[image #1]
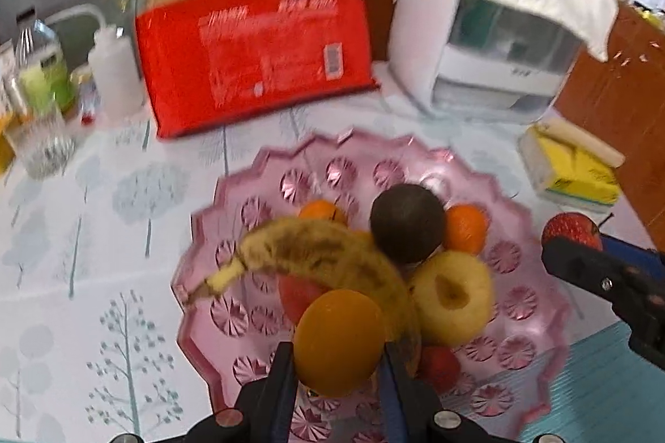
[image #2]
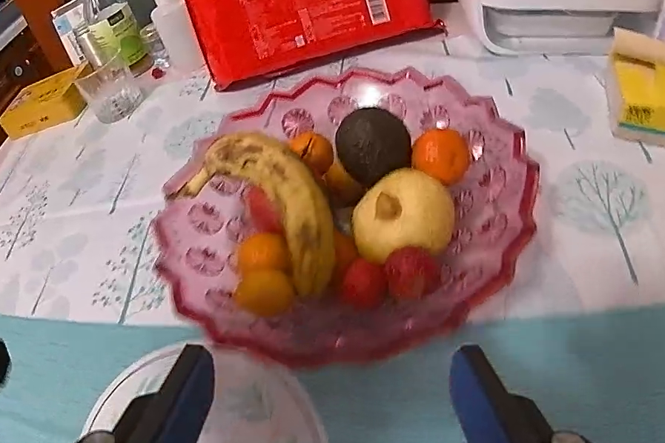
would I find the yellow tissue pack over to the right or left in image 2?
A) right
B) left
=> A
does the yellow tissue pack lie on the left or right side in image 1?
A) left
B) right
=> B
